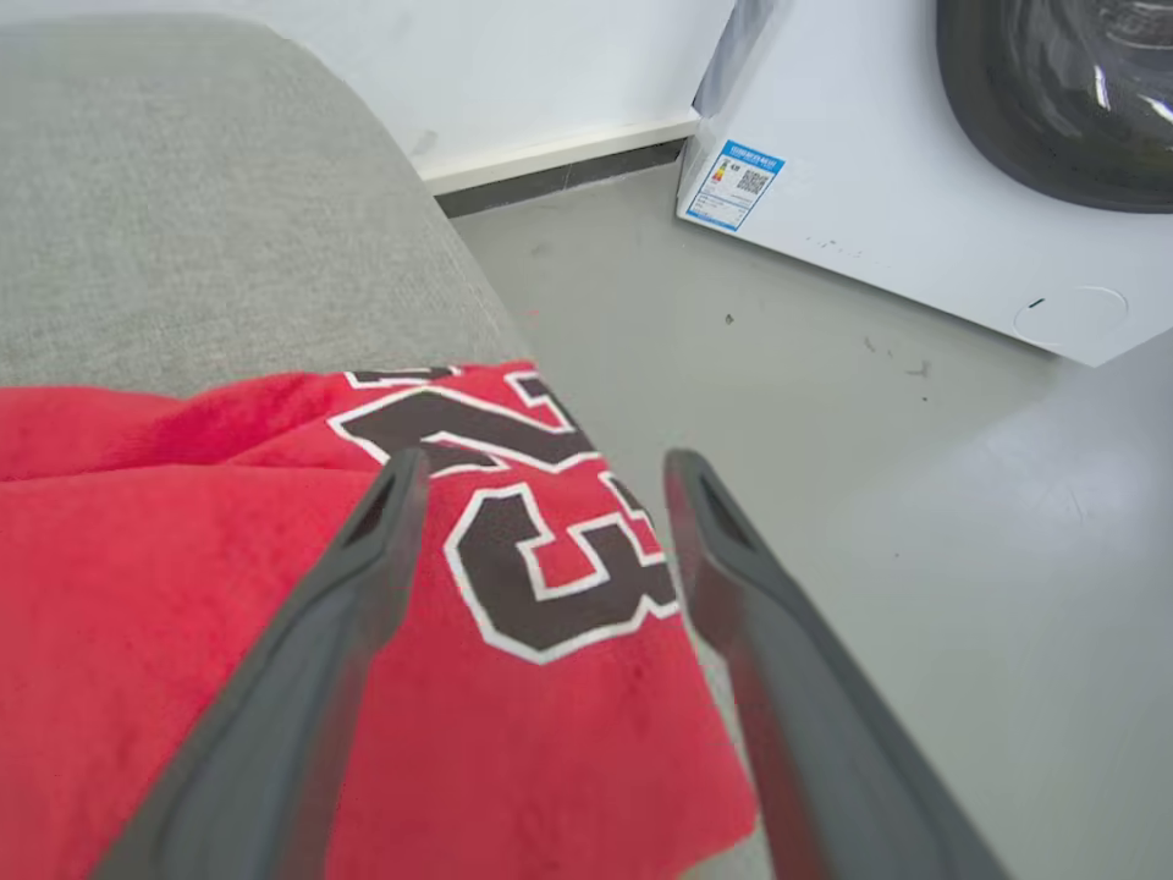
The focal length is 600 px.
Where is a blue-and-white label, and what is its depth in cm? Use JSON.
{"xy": [732, 187], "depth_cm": 76.9}
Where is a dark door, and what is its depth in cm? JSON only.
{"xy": [1138, 84], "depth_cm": 46.3}
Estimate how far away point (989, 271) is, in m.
0.784
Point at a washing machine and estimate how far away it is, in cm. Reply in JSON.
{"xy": [881, 208], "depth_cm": 74.1}
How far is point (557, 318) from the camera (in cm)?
76.7
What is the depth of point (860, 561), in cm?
71.3
